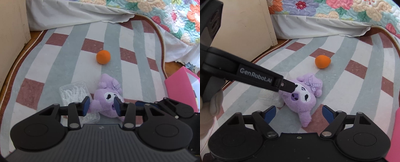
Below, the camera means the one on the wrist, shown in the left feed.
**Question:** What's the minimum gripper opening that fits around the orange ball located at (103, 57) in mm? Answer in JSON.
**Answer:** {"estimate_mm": 42}

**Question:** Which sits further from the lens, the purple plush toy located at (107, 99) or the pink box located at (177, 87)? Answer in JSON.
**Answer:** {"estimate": "pink box"}

